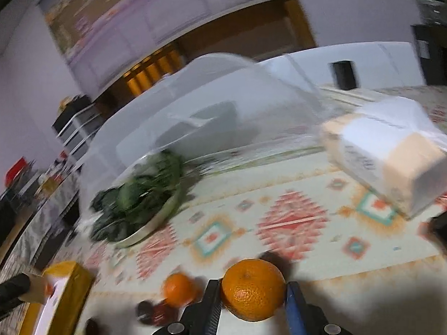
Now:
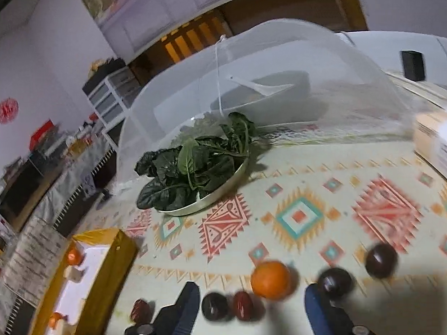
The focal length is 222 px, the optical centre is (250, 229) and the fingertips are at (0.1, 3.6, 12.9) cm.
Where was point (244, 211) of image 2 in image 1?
[171, 238]
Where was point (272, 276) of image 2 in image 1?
[174, 289]
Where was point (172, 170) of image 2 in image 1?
[116, 206]
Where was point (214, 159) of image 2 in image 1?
[145, 195]
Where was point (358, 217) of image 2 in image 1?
[260, 232]
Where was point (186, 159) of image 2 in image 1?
[123, 197]
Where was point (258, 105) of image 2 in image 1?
[188, 140]
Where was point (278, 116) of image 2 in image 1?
[208, 147]
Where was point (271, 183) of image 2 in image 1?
[195, 211]
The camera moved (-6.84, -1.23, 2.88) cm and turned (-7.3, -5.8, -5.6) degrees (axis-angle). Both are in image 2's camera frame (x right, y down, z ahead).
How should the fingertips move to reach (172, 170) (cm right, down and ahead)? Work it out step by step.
Same point in image 1: (116, 206)
Lens distortion: too large to triangulate
Depth by eye ≈ 28.7 cm
Right of the camera ≈ -10.9 cm
Down from the camera ≈ -8.3 cm
Offset = (right, down, depth) − fingertips = (-10.9, -8.3, 28.7) − (0.1, 3.6, 12.9) = (-11.0, -11.9, 15.8) cm
If I closed now, would that point be between the fingertips? no
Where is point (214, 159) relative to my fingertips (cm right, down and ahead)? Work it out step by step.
Same point in image 1: (145, 195)
Lens distortion: too large to triangulate
Depth by eye ≈ 26.6 cm
Right of the camera ≈ -4.5 cm
Down from the camera ≈ -8.8 cm
Offset = (right, down, depth) − fingertips = (-4.5, -8.8, 26.6) − (0.1, 3.6, 12.9) = (-4.6, -12.4, 13.7) cm
If I closed now, would that point be between the fingertips? no
